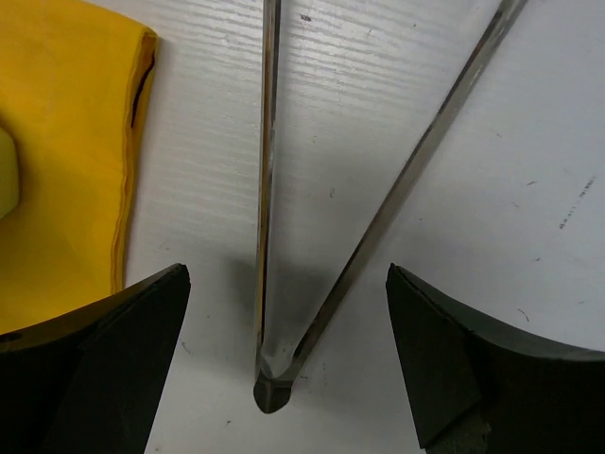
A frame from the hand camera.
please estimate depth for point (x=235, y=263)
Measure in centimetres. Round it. 18 centimetres.
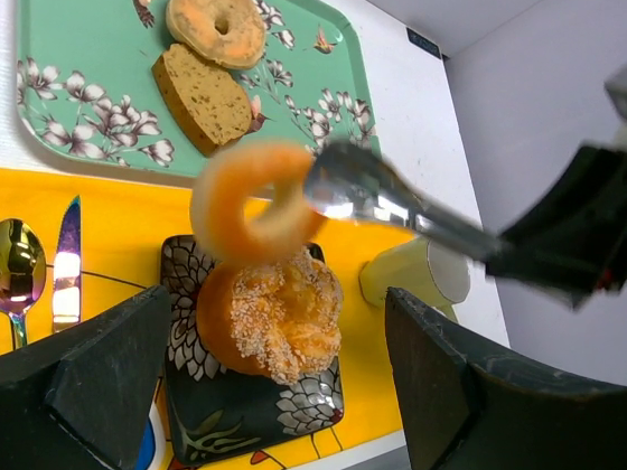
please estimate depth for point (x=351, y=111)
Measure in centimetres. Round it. 64 centimetres.
